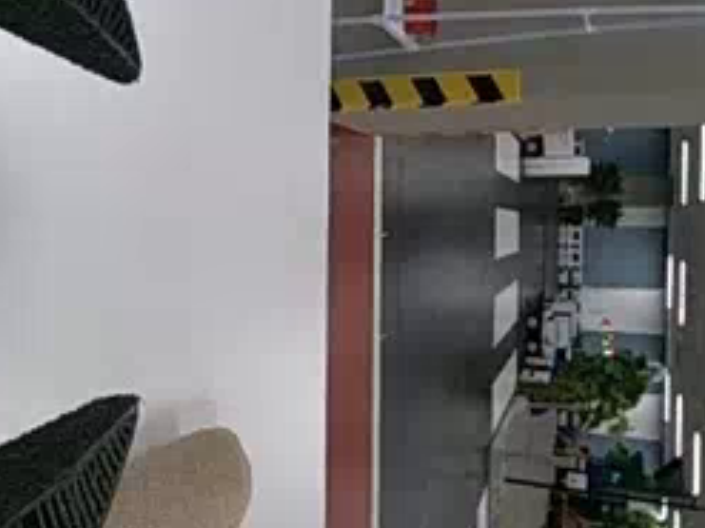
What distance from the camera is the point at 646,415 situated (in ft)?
38.580

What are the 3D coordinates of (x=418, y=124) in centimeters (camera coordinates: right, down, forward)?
(27.1, -57.4, 250.2)

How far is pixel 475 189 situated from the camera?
18.284 feet

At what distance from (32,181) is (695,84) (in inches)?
75.69

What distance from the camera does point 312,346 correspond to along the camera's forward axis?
540 millimetres

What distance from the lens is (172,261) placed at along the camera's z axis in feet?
1.214

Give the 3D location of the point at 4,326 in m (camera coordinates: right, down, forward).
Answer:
(-0.148, 0.027, 0.272)

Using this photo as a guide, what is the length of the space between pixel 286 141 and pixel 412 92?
5.474ft

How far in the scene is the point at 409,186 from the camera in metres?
3.711

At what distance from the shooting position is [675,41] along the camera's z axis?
1.725 metres

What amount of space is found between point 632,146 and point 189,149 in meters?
13.771

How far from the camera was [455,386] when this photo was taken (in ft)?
16.226

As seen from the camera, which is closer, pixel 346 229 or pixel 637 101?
pixel 637 101

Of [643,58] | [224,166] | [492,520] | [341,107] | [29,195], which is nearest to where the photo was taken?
[29,195]

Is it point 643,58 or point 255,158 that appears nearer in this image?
point 255,158

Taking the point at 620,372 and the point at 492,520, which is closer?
the point at 492,520

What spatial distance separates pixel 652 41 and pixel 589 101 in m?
0.287

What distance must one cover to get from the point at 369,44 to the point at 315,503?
1.767 m

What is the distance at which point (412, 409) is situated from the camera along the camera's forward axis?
12.881 feet

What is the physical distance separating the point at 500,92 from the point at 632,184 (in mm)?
12010

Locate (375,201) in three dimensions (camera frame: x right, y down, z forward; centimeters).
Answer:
(12.1, -32.4, 316.6)

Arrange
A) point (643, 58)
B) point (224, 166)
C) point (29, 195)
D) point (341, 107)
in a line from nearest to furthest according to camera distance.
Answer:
point (29, 195) → point (224, 166) → point (643, 58) → point (341, 107)

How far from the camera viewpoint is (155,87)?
34.9 centimetres
